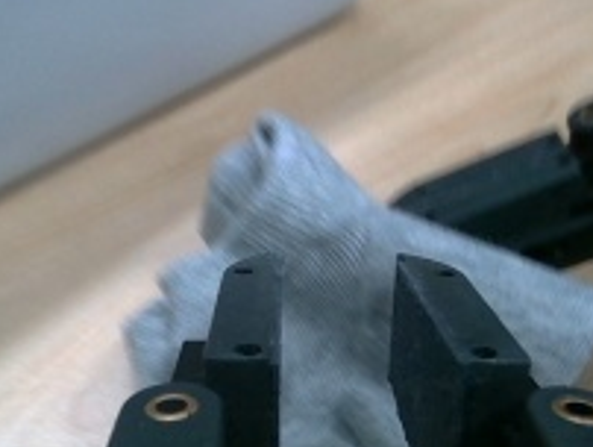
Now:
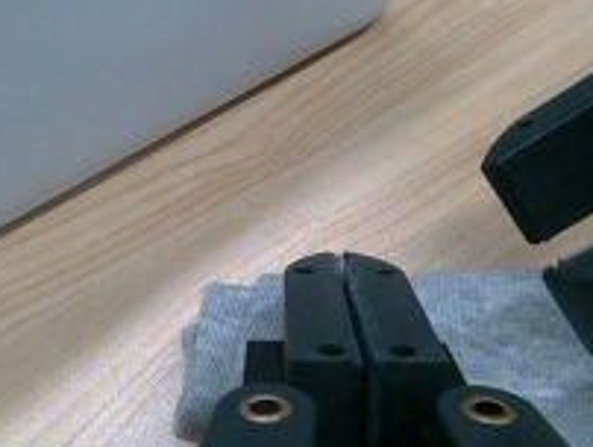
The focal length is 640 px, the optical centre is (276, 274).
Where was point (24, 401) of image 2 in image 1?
[30, 332]
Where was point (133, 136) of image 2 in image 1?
[125, 109]
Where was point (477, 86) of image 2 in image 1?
[437, 74]
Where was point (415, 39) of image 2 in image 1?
[383, 30]
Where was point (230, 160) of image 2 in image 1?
[212, 133]
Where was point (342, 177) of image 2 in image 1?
hidden
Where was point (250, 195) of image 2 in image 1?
hidden
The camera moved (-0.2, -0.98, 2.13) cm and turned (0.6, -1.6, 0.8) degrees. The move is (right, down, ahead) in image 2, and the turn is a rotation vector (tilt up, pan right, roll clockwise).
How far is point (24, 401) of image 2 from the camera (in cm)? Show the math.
Match in image 1: (30, 332)
Lens distortion: small
With the camera's turn undone = (30, 332) rotated by (-0.6, 1.6, -0.8) degrees = (51, 341)
Parallax in y = 341 - 401 = -60 px
Pixels from centre = 341 - 274 = 67 px
Depth = (focal length * move down - pixels from centre * move ahead) / parallax = (640 * (-0.98) - 67 * 2.13) / (-60) = (-627.2 - 142.71) / (-60) = -769.91 / (-60) = 12.8 cm
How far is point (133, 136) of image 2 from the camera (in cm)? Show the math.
Match in image 1: (125, 109)
Lens distortion: small
With the camera's turn undone = (125, 109) rotated by (-0.6, 1.6, -0.8) degrees = (142, 119)
Parallax in y = 119 - 136 = -17 px
Pixels from centre = 119 - 274 = -155 px
Depth = (focal length * move down - pixels from centre * move ahead) / parallax = (640 * (-0.98) - (-155) * 2.13) / (-17) = (-627.2 - (-330.15)) / (-17) = -297.05 / (-17) = 17.5 cm
